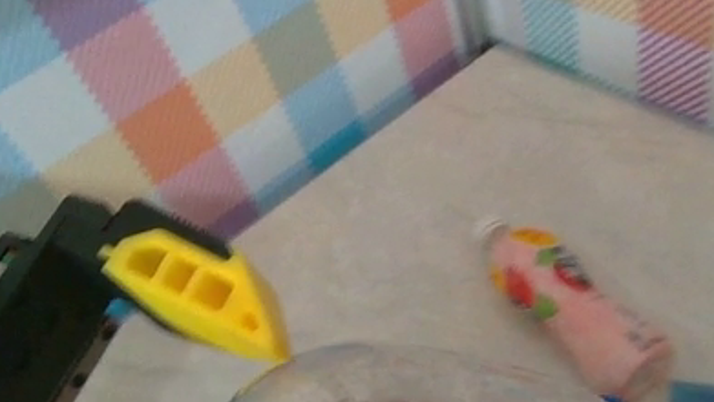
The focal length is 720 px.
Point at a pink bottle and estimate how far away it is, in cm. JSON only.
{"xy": [619, 351], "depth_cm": 52.9}
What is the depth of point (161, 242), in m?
0.226
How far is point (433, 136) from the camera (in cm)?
84.3
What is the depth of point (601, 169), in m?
0.735
